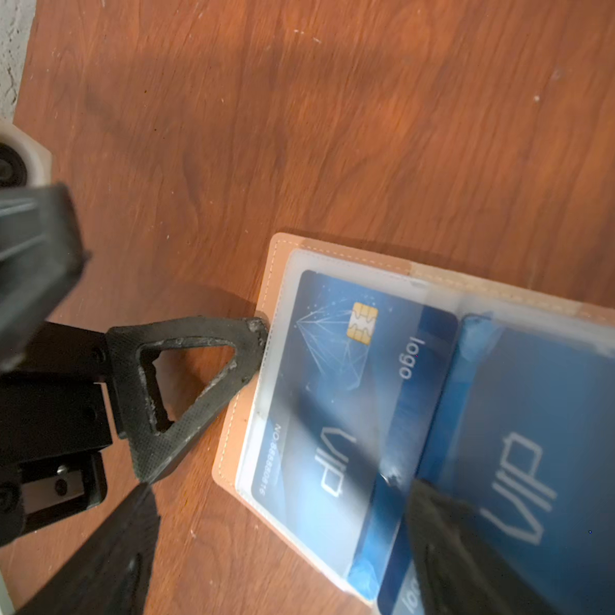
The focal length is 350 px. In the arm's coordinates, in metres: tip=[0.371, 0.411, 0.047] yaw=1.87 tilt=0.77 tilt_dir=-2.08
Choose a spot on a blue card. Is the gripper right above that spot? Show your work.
Blue card: at (369, 345)
Where the gripper would land: (335, 467)
Offset right in the image ~ 0.012 m
Offset up in the image ~ 0.040 m
Image right, in the arm's axes = (cos(yaw), sin(yaw)) = (cos(1.87), sin(1.87)) = (-0.295, 0.956)
Image up, in the arm's axes = (-sin(yaw), cos(yaw)) = (-0.956, -0.295)
Move = offset right * image right + offset up * image up = 0.012 * (-0.295, 0.956) + 0.040 * (-0.956, -0.295) = (-0.042, 0.000) m
Target = tip + move = (0.371, 0.411) + (-0.042, 0.000) = (0.329, 0.411) m
Length of the move = sqrt((-0.042)**2 + 0.000**2) = 0.042 m
Lined up (within 0.02 m)? 0.042 >= 0.02, so no
